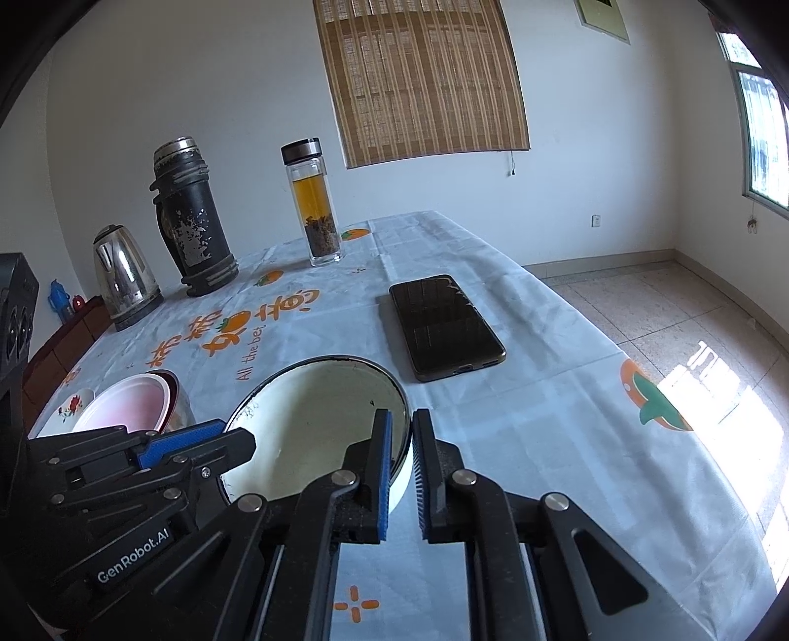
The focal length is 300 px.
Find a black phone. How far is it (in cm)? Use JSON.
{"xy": [448, 337], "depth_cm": 26.1}
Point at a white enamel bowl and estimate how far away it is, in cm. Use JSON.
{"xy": [319, 406], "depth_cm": 17.3}
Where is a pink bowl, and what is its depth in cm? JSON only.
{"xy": [141, 404], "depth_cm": 18.4}
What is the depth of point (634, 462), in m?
0.132
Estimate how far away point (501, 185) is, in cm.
170.2
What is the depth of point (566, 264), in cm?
201.1
